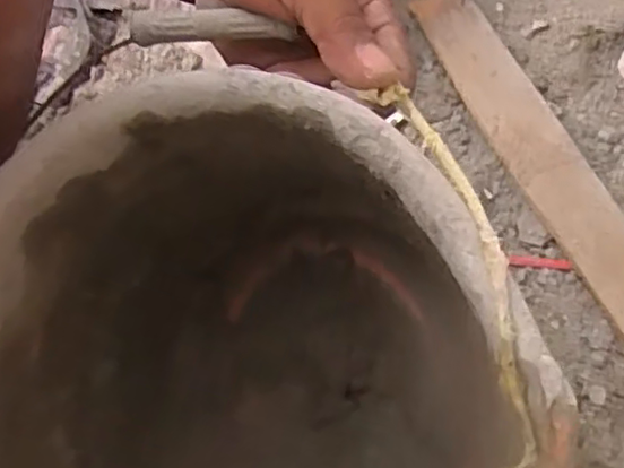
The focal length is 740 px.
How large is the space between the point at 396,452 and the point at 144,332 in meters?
0.163

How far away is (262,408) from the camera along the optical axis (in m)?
0.486

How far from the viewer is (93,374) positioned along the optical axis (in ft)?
1.360

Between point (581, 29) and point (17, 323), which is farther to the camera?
point (581, 29)

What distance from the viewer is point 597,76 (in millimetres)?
688

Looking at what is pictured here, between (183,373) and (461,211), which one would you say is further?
(183,373)

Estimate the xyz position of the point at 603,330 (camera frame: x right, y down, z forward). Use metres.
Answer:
(0.233, 0.078, 0.569)

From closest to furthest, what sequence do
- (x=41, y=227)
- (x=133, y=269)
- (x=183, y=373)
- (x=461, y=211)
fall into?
(x=461, y=211)
(x=41, y=227)
(x=133, y=269)
(x=183, y=373)

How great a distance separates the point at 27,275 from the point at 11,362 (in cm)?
4.2

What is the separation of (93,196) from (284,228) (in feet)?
0.482

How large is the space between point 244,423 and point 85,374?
116 mm

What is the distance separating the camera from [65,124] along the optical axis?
30.9 cm

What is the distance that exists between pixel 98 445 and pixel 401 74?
25.4cm

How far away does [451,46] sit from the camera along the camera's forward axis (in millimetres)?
719

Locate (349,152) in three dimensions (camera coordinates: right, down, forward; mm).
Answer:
(16, -33, 291)

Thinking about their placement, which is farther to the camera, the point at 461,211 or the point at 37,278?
the point at 37,278

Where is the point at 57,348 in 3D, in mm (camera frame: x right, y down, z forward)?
(-121, 55, 387)

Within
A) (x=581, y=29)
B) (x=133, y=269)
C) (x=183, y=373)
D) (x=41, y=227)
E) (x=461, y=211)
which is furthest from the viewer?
(x=581, y=29)

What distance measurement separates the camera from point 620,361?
55.9 centimetres

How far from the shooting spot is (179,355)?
0.483m

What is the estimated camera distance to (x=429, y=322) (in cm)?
46.4

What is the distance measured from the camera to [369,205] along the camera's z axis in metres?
0.383

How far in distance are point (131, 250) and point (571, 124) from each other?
45.4cm
